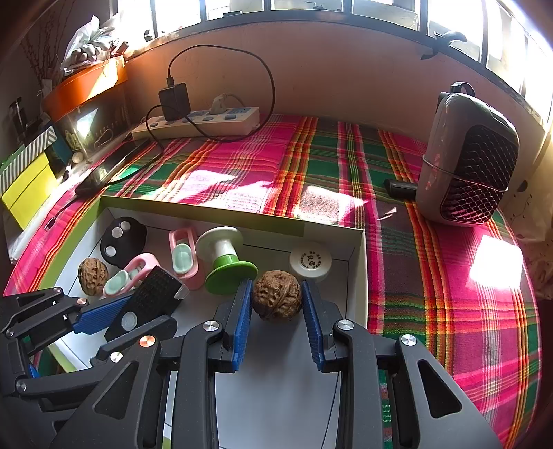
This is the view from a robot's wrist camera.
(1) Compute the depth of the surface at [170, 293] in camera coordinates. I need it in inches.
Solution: 4.4 in
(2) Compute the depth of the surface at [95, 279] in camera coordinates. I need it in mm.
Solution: 120 mm
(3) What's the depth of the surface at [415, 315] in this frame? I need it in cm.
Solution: 11.9 cm
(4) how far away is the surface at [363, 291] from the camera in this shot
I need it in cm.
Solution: 10.1 cm
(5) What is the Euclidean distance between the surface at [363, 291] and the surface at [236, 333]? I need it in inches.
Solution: 2.6 in
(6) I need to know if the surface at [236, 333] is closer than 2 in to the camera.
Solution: Nope
